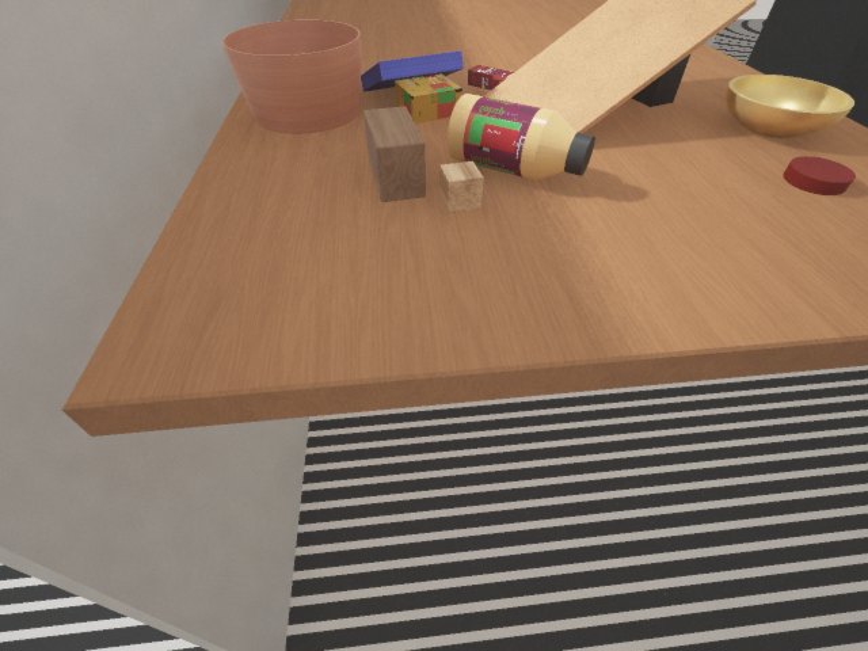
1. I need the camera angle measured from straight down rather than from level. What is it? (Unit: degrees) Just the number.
44
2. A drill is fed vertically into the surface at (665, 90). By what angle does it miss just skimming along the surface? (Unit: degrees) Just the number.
0
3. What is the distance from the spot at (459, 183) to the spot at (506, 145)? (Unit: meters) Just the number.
0.06
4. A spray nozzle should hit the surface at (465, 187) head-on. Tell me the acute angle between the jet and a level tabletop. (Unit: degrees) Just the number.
0
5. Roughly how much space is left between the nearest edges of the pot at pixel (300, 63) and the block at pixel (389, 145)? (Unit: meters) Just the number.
0.08
